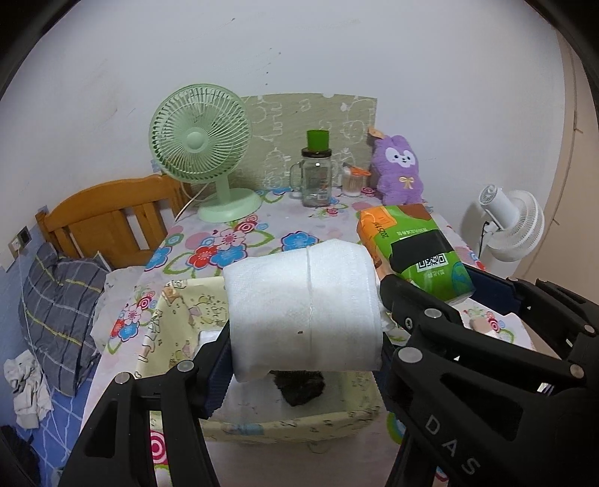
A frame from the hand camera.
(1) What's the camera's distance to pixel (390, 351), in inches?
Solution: It's 3.3 in away.
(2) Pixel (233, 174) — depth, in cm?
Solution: About 63.2 cm from the camera.
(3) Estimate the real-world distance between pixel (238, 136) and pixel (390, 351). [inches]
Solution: Straight line: 17.4 in.
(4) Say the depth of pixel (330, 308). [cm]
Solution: Depth: 9.8 cm.
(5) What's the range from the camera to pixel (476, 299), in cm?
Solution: I'd estimate 10.9 cm.
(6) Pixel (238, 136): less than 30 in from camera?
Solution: yep
